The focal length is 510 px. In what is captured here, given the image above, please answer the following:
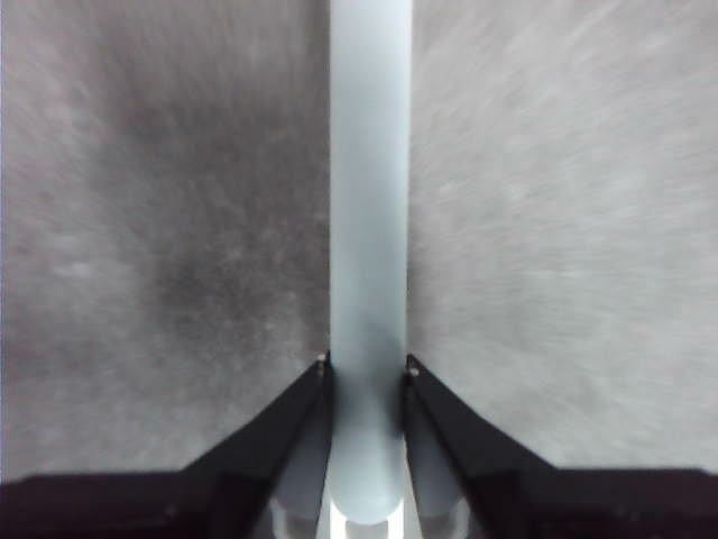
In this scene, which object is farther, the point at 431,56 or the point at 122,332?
the point at 431,56

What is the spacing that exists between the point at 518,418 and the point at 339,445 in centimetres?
10.1

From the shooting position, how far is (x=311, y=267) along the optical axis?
0.191 m

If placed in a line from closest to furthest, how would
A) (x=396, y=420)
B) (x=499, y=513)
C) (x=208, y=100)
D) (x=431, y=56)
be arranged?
(x=499, y=513), (x=396, y=420), (x=208, y=100), (x=431, y=56)

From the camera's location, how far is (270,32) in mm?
206

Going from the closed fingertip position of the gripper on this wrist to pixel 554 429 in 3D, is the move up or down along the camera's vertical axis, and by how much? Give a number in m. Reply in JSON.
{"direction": "down", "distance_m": 0.035}

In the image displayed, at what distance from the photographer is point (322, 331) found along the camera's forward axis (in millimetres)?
187

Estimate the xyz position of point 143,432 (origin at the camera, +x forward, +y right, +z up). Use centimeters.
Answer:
(16.8, -7.4, -5.3)

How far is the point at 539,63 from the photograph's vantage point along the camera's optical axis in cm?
23.1

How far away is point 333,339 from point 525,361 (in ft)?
0.361

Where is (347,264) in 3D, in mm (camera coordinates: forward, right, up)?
(116, -5, 1)

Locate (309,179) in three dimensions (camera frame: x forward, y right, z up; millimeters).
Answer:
(197, -23, 35)

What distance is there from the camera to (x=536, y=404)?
199mm

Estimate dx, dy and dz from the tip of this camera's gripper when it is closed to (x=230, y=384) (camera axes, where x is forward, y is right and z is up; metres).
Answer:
(0.044, -0.047, -0.013)

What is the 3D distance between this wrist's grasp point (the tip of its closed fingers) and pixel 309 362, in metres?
0.056

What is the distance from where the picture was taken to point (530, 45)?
23.2cm

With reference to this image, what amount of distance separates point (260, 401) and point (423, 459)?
0.288 ft

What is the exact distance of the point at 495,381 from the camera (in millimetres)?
198

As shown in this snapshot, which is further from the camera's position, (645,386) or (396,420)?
(645,386)

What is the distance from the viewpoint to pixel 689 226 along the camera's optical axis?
231 millimetres

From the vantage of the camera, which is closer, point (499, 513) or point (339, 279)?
point (499, 513)

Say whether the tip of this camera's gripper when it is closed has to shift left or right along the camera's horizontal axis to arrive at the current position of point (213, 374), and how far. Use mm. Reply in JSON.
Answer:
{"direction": "left", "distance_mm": 53}

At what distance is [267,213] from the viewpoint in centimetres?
19.1

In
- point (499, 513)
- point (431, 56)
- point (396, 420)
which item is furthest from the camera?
point (431, 56)

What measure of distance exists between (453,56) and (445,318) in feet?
0.376

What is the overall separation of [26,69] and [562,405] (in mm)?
236

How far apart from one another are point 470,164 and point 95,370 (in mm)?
160
